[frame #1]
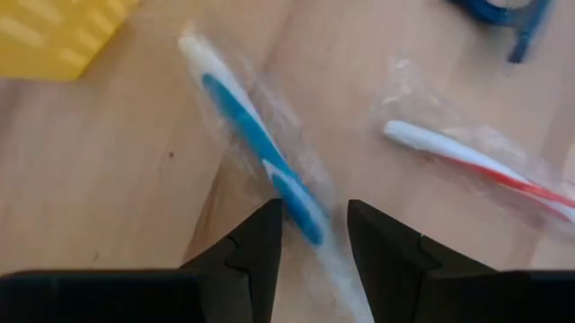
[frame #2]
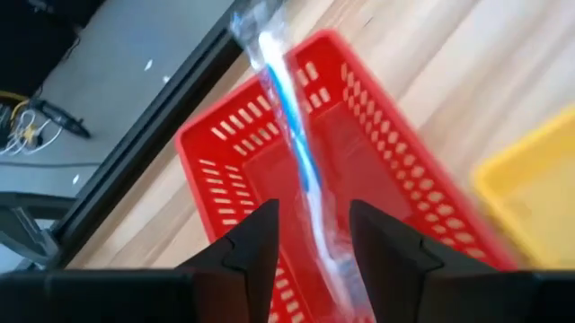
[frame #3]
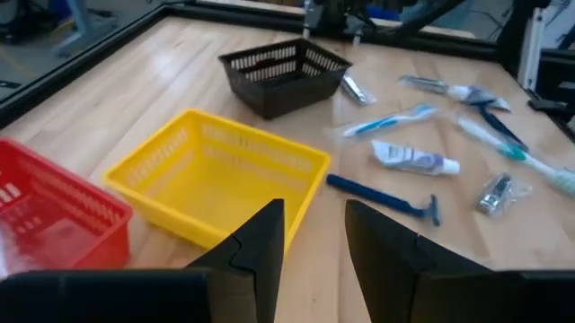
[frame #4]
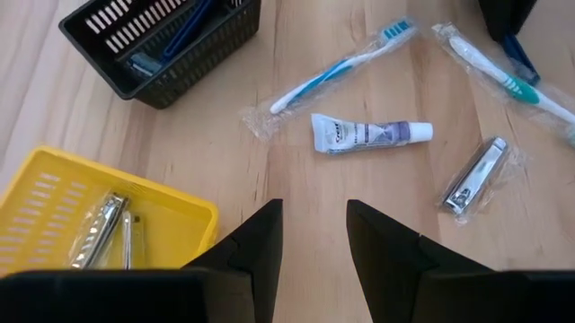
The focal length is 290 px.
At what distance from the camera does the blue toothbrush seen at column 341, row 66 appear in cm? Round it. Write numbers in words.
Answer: Twenty-seven centimetres
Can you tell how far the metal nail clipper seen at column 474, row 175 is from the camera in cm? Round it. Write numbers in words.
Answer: Twenty-three centimetres
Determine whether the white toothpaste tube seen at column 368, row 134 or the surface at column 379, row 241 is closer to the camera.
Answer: The surface at column 379, row 241
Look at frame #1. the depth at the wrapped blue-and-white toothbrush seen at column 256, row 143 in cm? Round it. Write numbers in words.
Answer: Eleven centimetres
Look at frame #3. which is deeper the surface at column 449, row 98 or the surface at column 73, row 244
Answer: The surface at column 449, row 98
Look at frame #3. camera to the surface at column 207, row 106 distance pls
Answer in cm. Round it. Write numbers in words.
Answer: Thirty-nine centimetres
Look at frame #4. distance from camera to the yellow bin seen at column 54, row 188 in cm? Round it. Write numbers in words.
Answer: Twenty-three centimetres
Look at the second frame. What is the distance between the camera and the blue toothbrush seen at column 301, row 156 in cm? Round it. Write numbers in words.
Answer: Fifteen centimetres
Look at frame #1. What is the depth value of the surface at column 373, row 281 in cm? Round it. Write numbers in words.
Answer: Eight centimetres
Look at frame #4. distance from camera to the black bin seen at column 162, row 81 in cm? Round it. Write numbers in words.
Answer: Twenty-four centimetres
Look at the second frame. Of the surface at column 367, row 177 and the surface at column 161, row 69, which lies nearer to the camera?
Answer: The surface at column 367, row 177
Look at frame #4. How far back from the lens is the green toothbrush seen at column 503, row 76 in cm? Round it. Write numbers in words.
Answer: Twenty-five centimetres
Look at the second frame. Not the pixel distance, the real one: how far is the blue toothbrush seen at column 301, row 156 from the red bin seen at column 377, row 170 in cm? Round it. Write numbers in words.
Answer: Six centimetres
